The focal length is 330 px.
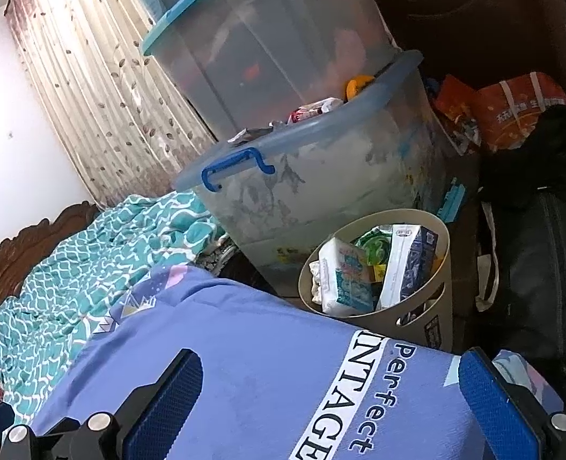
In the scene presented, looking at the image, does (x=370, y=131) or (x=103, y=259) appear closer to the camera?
(x=370, y=131)

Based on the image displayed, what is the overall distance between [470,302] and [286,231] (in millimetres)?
377

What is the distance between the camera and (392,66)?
590 mm

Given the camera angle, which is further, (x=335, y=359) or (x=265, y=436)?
(x=335, y=359)

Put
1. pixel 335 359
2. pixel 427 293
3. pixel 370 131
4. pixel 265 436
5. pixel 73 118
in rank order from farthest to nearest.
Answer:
pixel 73 118 > pixel 370 131 > pixel 427 293 > pixel 335 359 > pixel 265 436

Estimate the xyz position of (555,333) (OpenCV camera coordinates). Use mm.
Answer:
(446, 161, 389)

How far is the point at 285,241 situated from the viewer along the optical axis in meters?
0.65

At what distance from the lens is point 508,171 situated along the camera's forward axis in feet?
2.22

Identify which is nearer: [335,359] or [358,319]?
[335,359]

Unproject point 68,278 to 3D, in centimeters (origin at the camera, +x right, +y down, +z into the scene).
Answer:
(-132.9, 24.8, 170.7)

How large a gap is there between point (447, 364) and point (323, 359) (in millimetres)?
119

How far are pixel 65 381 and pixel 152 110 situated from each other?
52.26 inches

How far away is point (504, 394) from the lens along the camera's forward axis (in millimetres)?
70

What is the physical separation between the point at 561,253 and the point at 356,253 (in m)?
0.42

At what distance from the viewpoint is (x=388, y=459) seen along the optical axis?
0.18 meters

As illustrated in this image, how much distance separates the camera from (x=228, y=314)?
1.475 feet

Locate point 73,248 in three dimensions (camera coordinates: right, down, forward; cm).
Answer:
(-139.5, 8.0, 187.1)

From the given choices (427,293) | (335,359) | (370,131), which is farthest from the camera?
(370,131)

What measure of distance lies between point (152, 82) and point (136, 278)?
100.0cm

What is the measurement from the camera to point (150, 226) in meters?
1.31

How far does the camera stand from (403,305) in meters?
0.33

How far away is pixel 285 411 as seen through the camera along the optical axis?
26.6 cm

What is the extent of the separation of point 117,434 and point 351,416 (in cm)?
21.5
